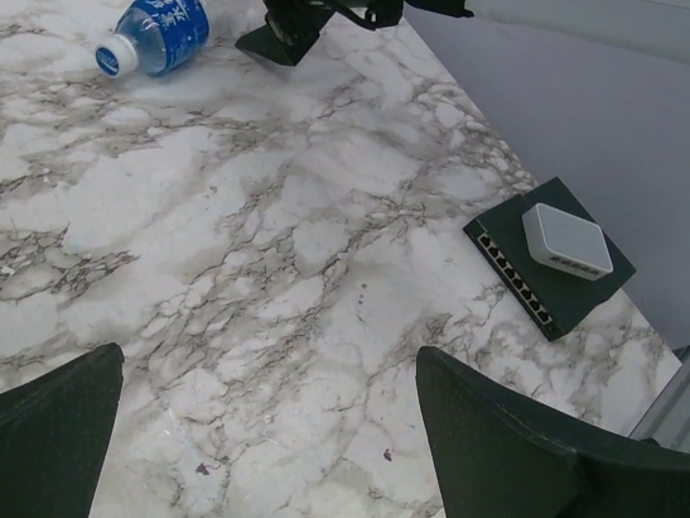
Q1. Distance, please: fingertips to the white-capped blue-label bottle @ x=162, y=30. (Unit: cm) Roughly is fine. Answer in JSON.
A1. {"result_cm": 41}

